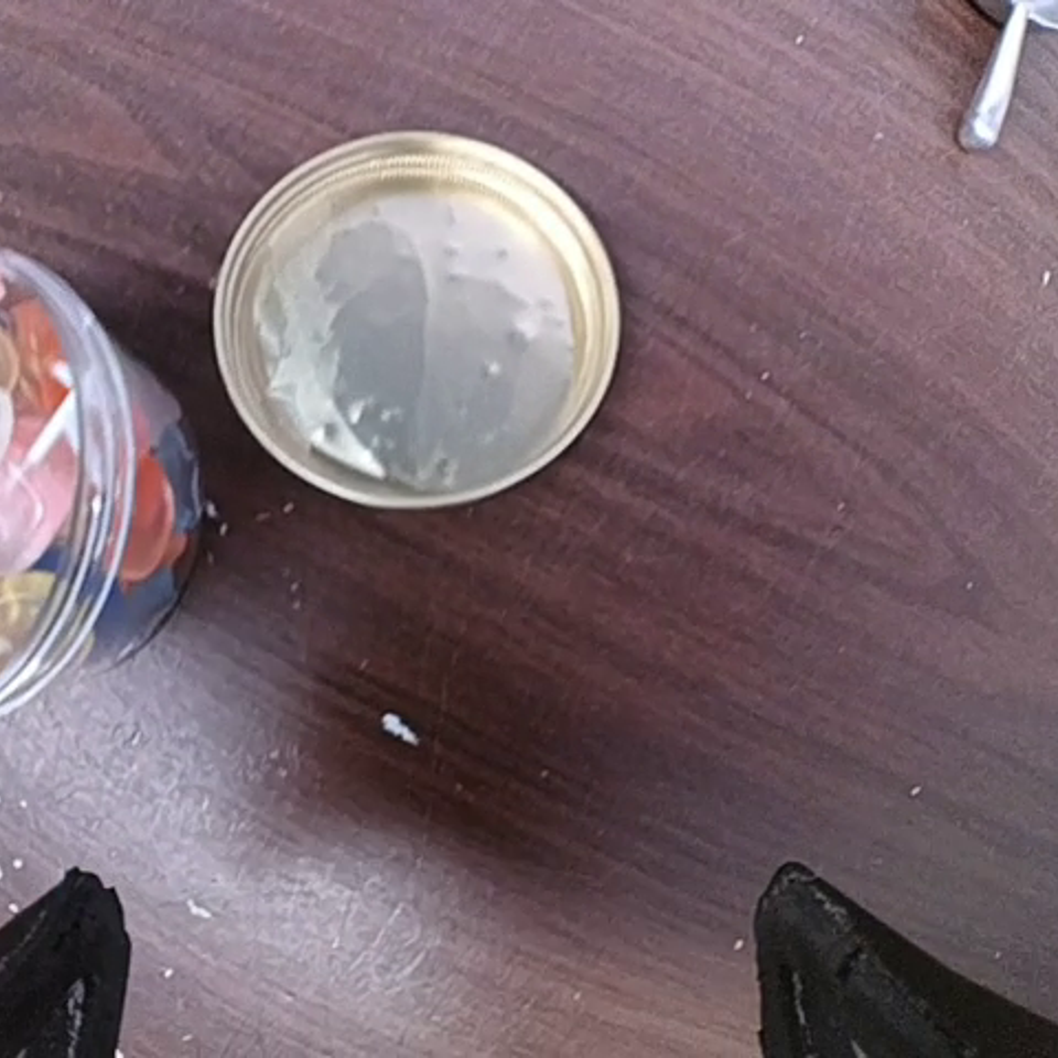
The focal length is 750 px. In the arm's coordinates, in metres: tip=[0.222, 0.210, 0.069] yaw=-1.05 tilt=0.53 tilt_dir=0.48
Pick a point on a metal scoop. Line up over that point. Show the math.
Metal scoop: pixel (979, 131)
Spot straight below the gripper: (431, 810)
Offset right in the picture ≈ 0.169 m
Offset up in the picture ≈ 0.176 m
Picture right, in the arm's axes = (cos(yaw), sin(yaw)) = (cos(-1.05), sin(-1.05)) = (0.498, -0.867)
Picture up, in the arm's axes = (-sin(yaw), cos(yaw)) = (0.867, 0.498)
Move = offset right × picture right + offset up × picture up = 0.169 × (0.498, -0.867) + 0.176 × (0.867, 0.498) = (0.237, -0.059) m
Target = tip + move = (0.222, 0.210) + (0.237, -0.059) = (0.459, 0.151) m
Length of the move = √(0.237² + (-0.059)²) = 0.244 m
Already lined up (within 0.02 m)? 0.244 ≥ 0.02, so no
